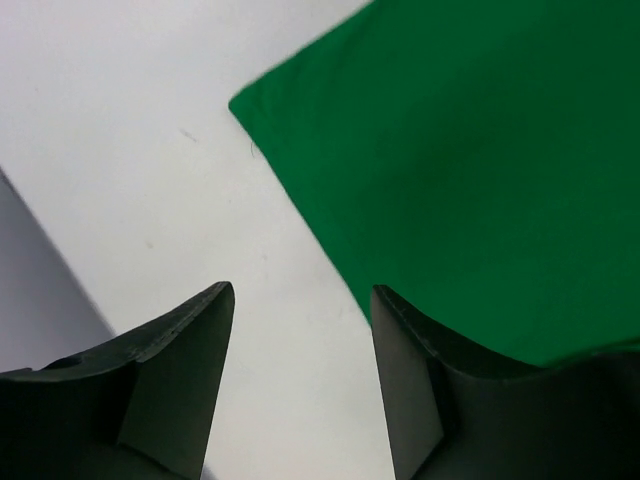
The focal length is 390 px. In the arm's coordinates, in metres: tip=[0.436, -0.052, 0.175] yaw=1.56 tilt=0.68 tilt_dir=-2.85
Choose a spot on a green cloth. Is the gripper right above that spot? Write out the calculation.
Green cloth: at (452, 140)
Spot straight below the gripper: (358, 223)
Gap right in the image ≈ 0.062 m
Gap up in the image ≈ 0.060 m
Image right, in the arm's axes = (cos(yaw), sin(yaw)) = (cos(1.56), sin(1.56)) = (0.011, 1.000)
Image up, in the arm's axes = (-sin(yaw), cos(yaw)) = (-1.000, 0.011)
Move = gap right · image right + gap up · image up = 0.062 · (0.011, 1.000) + 0.060 · (-1.000, 0.011) = (-0.059, 0.063) m
Target = tip + move = (0.436, -0.052) + (-0.059, 0.063) = (0.377, 0.011) m
Distance to move = √((-0.059)² + 0.063²) = 0.086 m
Lined up (within 0.02 m)? 0.086 ≥ 0.02, so no
